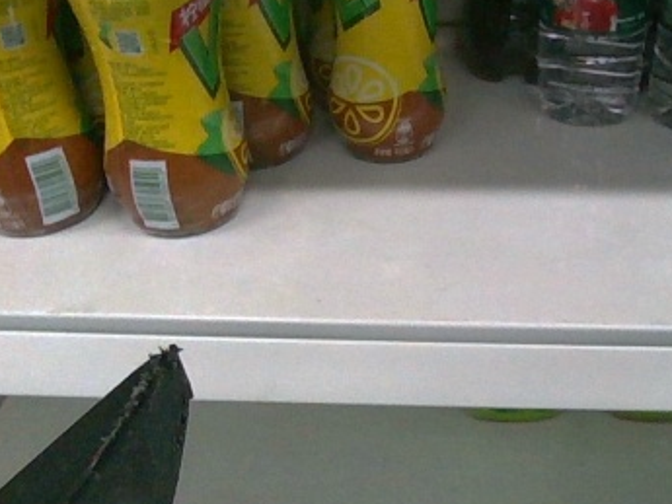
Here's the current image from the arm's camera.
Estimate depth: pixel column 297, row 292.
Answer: Approximately 34.8 cm
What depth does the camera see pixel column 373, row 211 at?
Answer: Approximately 40.2 cm
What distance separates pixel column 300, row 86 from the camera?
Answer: Approximately 43.3 cm
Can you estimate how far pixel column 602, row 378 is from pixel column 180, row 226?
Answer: Approximately 20.5 cm
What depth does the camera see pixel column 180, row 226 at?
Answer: Approximately 38.2 cm
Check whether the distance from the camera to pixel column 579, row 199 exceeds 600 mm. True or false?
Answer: False
